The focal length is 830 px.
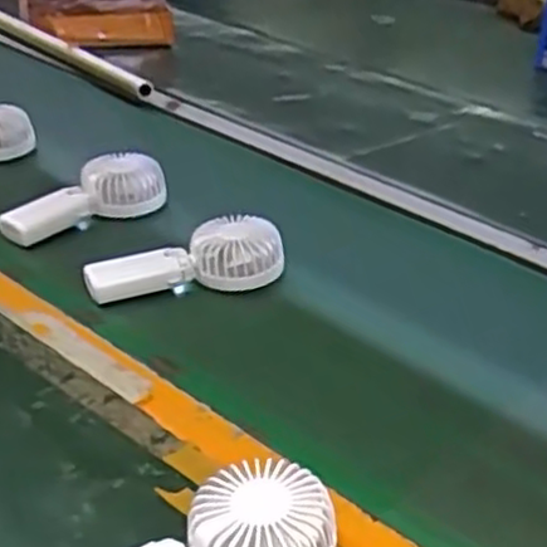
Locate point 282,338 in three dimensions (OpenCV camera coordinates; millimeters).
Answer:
(8, 59, 745)

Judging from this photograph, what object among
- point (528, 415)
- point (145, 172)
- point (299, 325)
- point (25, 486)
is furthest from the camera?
point (145, 172)

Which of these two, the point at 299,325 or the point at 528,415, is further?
the point at 299,325

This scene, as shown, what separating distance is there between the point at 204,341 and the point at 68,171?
1.427 ft

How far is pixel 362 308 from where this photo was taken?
77.9cm

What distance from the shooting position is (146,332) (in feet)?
2.486

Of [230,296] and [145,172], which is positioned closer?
[230,296]

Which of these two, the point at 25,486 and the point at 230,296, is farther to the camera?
the point at 230,296

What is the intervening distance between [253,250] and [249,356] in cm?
11.7

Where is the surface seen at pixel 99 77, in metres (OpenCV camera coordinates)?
(-0.243, -0.275, 1.261)

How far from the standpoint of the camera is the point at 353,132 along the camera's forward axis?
1.163 meters

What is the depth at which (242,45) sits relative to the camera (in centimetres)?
152.2

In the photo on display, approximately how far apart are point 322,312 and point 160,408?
19.7 cm

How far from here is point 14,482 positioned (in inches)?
21.87

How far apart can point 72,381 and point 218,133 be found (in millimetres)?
576

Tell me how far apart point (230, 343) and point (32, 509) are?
0.854 ft

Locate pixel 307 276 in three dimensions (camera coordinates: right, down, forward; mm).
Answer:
(33, 3, 811)

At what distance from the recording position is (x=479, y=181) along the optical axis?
3.484ft

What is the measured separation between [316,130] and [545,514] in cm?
72.6

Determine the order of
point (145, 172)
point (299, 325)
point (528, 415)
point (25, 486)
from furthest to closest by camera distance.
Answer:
point (145, 172) → point (299, 325) → point (528, 415) → point (25, 486)

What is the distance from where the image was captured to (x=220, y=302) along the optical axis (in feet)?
2.589

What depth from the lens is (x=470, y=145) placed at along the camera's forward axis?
115.3 cm

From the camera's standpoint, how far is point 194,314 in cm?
77.6
